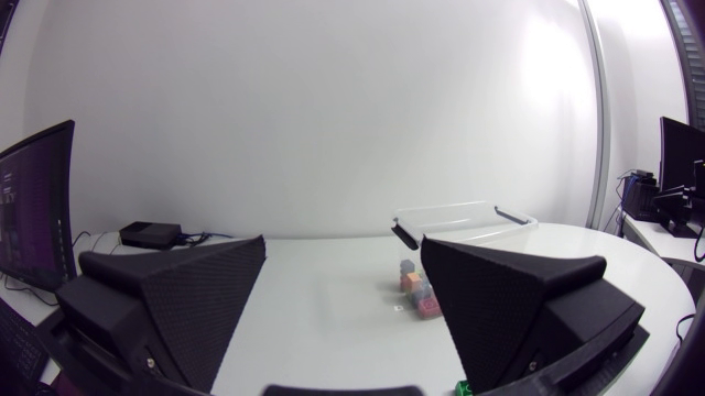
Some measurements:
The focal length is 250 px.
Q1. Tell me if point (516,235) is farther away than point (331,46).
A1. No.

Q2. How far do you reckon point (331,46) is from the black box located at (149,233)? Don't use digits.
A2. Eighty-five centimetres.

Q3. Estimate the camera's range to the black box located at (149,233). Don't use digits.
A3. Sixty-three centimetres.

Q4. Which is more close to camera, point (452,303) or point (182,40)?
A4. Point (452,303).

